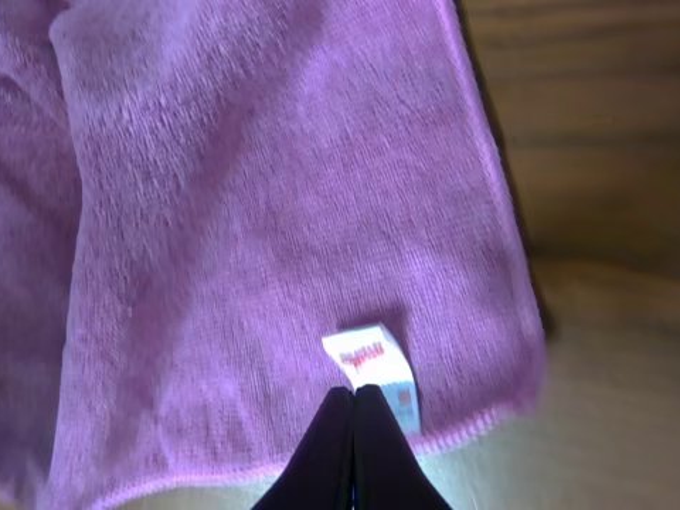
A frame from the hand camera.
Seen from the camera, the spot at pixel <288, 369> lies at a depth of 154 millimeters.
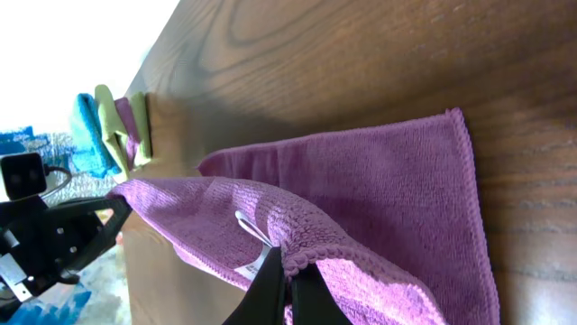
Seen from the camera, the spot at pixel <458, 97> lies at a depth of 131 millimeters.
